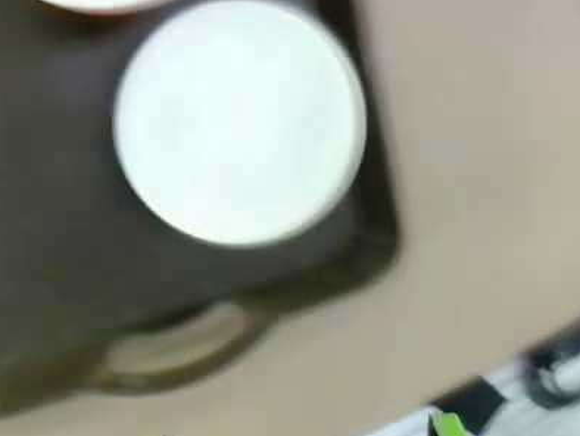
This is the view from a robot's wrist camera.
**what is distance of the point at x=542, y=349 to the camera
Report lengths in mm.**
592

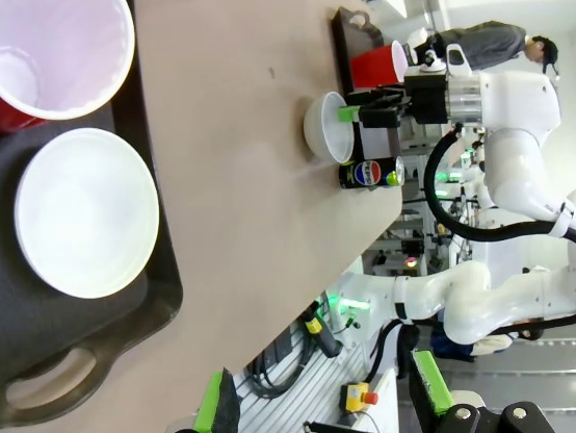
**what is distance of the point at x=15, y=357 to the camera
Report lengths in mm.**
213

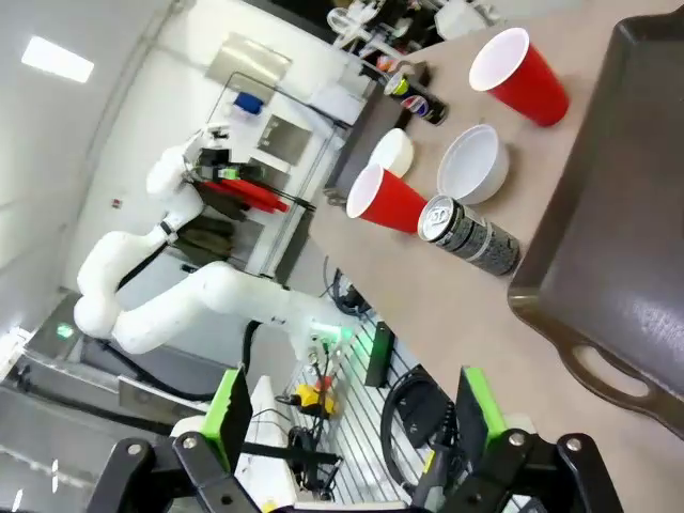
**what is distance of the point at x=330, y=151 to the camera
Report lengths in mm.**
4466

